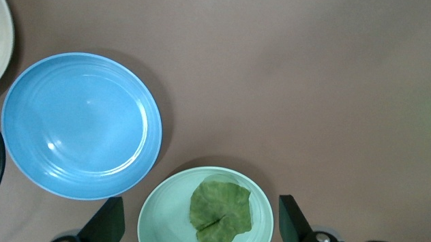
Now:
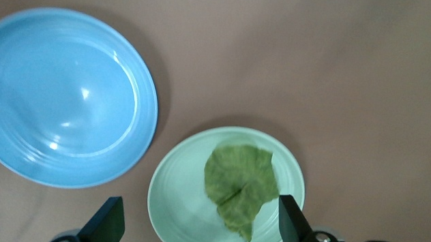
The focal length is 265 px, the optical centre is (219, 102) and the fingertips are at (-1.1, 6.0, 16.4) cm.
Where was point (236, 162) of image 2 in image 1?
[219, 196]
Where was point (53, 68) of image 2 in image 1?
[76, 97]
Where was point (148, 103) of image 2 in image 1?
[153, 136]
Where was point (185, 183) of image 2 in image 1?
[172, 208]
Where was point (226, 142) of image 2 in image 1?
[213, 177]
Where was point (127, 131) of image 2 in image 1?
[131, 156]
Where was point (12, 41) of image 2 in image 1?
[46, 73]
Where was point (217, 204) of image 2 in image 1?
[197, 230]
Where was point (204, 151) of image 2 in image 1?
[193, 183]
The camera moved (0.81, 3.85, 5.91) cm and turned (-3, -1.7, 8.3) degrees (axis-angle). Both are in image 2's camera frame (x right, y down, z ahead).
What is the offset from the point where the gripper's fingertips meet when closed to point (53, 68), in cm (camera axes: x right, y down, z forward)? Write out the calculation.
Same point in image 1: (76, 97)
Lens distortion: small
Corrected for the turn = (76, 97) rotated by (3, 1.7, -8.3) degrees = (86, 103)
Disparity in y = 103 - 68 = 35 px
Pixels from centre = 103 - 102 = 1 px
Depth = (focal length * move down - pixels from centre * move ahead) / disparity = (265 * 3.85 - 1 * 5.91) / 35 = (1020.25 - 5.91) / 35 = 1014.34 / 35 = 29.0 cm
Right of the camera ~ -18.4 cm
Down from the camera ~ -3.8 cm
From the fingertips = (right, down, depth) - fingertips = (-18.4, -3.8, 29.0) - (-1.1, 6.0, 16.4) = (-17.3, -9.8, 12.6) cm
Between the fingers? no
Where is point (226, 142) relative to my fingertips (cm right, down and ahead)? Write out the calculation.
Same point in image 1: (213, 177)
Lens distortion: small
Corrected for the turn = (213, 177) rotated by (3, 1.7, -8.3) degrees = (231, 162)
Disparity in y = 162 - 142 = 20 px
Pixels from centre = 162 - 102 = 60 px
Depth = (focal length * move down - pixels from centre * move ahead) / disparity = (265 * 3.85 - 60 * 5.91) / 20 = (1020.25 - 354.6) / 20 = 665.65 / 20 = 33.3 cm
Right of the camera = (x - centre x) * depth / focal length = (226 - 219) * 33.3 / 265 = 0.9 cm
Down from the camera = (y - centre y) * depth / focal length = (142 - 102) * 33.3 / 265 = 5.0 cm
From the fingertips = (right, down, depth) - fingertips = (0.9, 5.0, 33.3) - (-1.1, 6.0, 16.4) = (2.0, -1.0, 16.9) cm
Between the fingers? no
